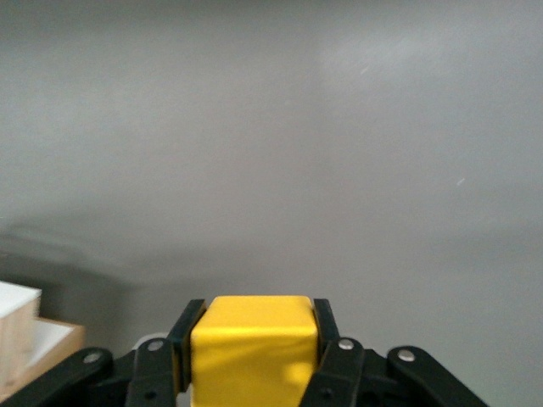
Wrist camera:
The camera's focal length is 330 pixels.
depth of pixel column 448, row 236 (inches): 21.2
more distant: pixel column 187, row 342 or pixel column 64, row 245: pixel column 64, row 245
pixel column 179, row 146 depth (from camera) (inches): 20.3
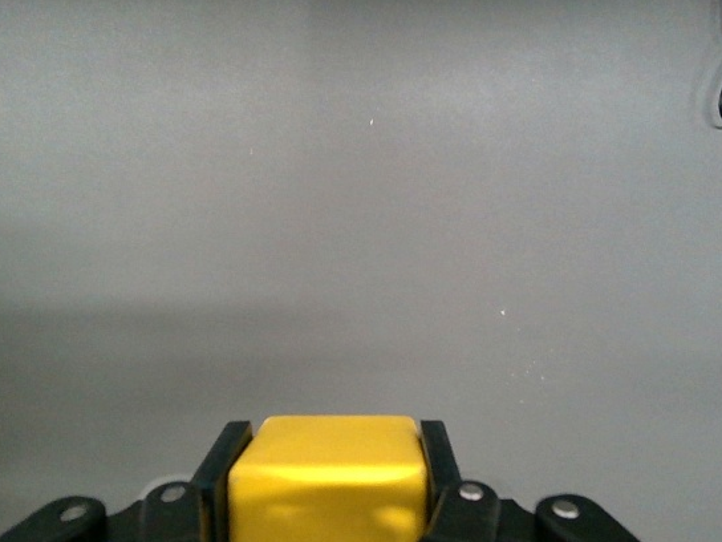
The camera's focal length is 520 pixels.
depth of pixel column 23, row 287 (inches): 21.5
more distant: pixel column 477, row 530 or pixel column 113, row 231: pixel column 113, row 231
pixel column 717, row 377 depth (from camera) (inches): 21.1
